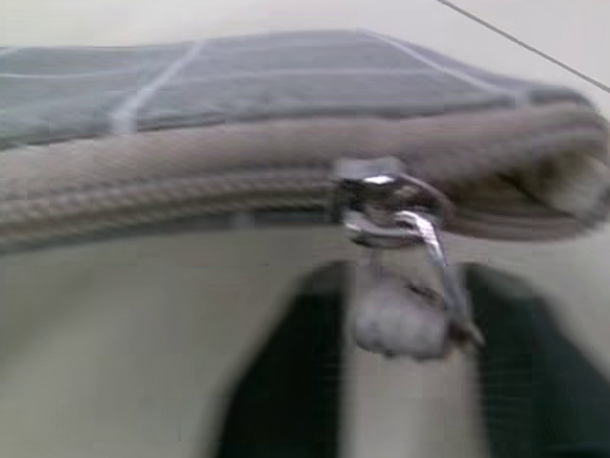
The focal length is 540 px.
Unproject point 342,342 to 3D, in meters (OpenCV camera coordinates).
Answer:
(0.005, 0.015, 0.073)

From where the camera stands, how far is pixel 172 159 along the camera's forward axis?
0.075 meters

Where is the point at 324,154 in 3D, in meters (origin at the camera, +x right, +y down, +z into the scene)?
(0.003, -0.011, 0.078)

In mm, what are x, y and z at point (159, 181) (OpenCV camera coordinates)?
(-19, -6, 75)

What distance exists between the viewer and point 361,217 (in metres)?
0.077

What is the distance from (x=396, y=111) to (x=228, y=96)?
26mm

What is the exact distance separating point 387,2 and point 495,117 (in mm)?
133

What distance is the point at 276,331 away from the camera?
0.073 meters

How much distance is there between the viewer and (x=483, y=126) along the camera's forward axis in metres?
0.081

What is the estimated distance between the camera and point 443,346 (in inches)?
3.02

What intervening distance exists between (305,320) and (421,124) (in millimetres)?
34

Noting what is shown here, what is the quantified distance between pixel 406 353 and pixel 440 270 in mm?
13

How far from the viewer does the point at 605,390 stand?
2.47 inches

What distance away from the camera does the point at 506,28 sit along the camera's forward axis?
0.185 metres

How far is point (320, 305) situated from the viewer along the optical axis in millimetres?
74

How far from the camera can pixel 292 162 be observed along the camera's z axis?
3.03 inches

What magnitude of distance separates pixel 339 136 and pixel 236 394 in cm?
3.8
